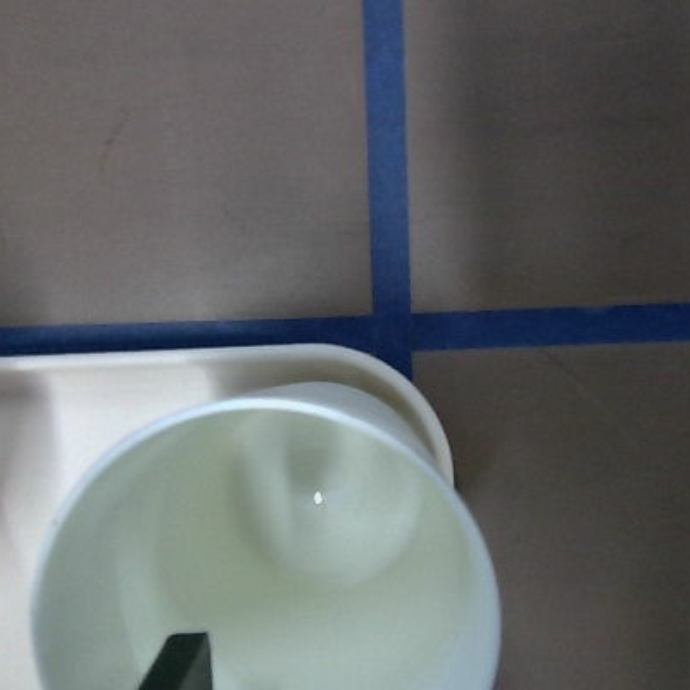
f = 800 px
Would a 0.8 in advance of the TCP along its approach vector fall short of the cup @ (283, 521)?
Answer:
yes
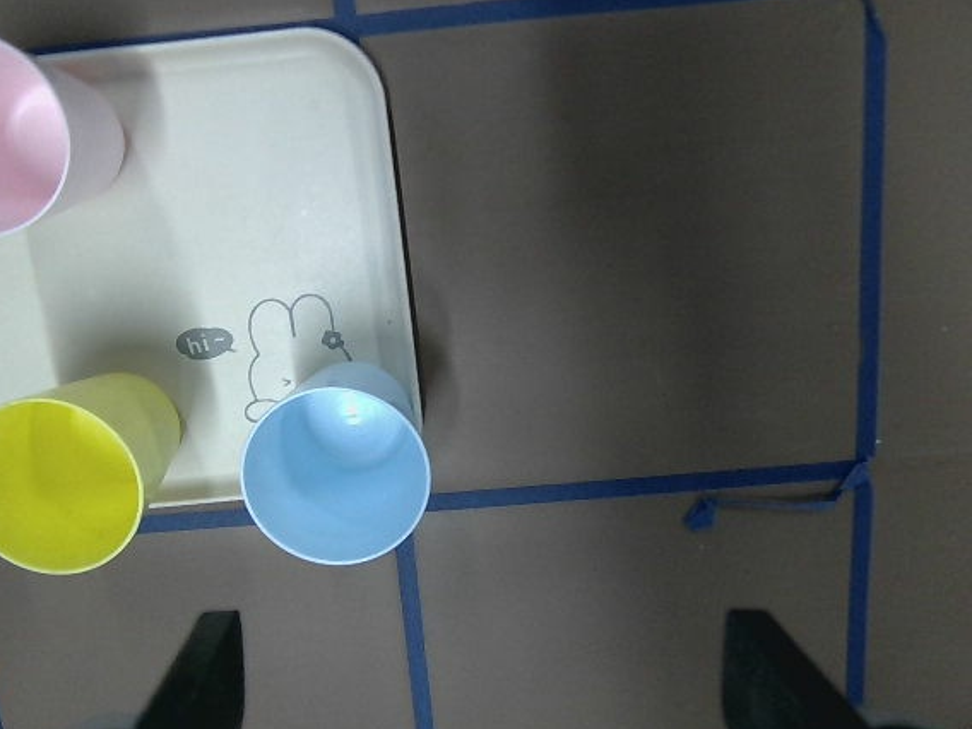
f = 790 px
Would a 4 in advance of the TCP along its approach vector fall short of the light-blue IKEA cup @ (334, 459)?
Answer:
yes
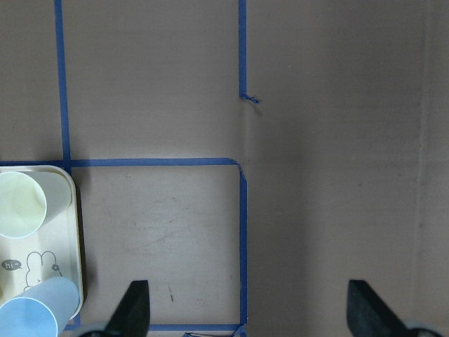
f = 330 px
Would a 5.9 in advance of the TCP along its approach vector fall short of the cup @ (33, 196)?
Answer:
yes
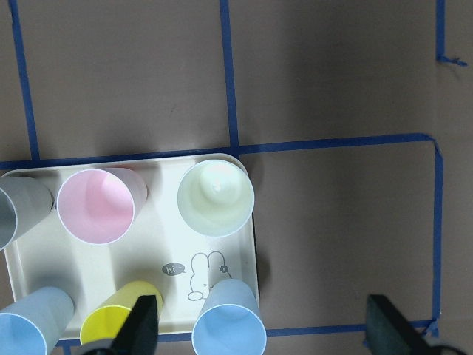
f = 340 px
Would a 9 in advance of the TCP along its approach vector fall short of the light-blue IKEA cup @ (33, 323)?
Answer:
no
